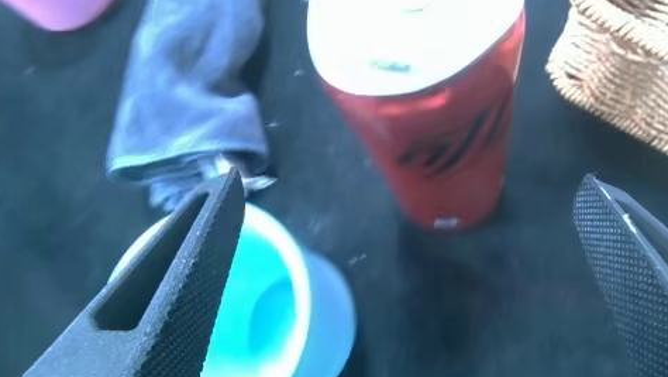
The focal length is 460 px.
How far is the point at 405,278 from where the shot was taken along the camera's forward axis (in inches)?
9.25

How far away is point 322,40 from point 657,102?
0.541 feet

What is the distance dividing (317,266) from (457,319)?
0.262ft

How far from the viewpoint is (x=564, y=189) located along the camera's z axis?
0.734ft

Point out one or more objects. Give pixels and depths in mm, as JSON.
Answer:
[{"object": "can", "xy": [441, 86], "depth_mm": 108}]

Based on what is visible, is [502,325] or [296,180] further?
[296,180]

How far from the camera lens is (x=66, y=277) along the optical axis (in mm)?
298

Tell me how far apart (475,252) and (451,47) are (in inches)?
5.68

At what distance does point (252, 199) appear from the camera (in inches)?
10.93

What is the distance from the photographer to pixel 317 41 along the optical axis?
4.72 inches

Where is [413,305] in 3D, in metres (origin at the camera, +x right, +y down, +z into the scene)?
(0.041, 0.060, 0.229)

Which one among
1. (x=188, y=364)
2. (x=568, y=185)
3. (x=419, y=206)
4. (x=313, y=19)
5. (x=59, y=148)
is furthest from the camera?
(x=59, y=148)

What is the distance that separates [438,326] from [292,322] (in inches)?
3.07

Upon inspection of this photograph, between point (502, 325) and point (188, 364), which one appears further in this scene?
point (502, 325)

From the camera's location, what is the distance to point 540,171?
230 mm

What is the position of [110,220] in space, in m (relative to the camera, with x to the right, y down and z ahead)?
(-0.142, 0.021, 0.305)

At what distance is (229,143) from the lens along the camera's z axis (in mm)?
253

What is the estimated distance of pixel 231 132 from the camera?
0.841 feet
